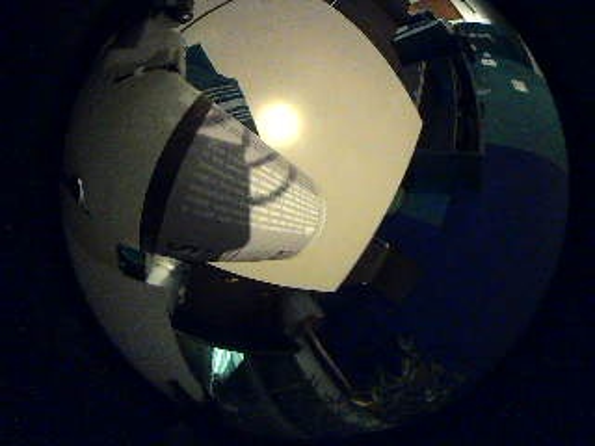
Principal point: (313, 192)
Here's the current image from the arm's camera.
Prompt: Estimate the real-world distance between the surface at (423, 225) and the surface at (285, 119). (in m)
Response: approx 1.503 metres

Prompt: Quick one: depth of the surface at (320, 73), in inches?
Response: 11.4 inches or so.

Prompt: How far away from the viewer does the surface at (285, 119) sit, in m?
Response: Close to 0.277 metres.

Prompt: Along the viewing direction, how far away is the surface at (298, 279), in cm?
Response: I'd estimate 35.9 centimetres.

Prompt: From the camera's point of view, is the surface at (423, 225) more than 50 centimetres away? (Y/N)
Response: Y.

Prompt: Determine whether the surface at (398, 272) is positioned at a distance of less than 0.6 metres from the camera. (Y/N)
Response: N.

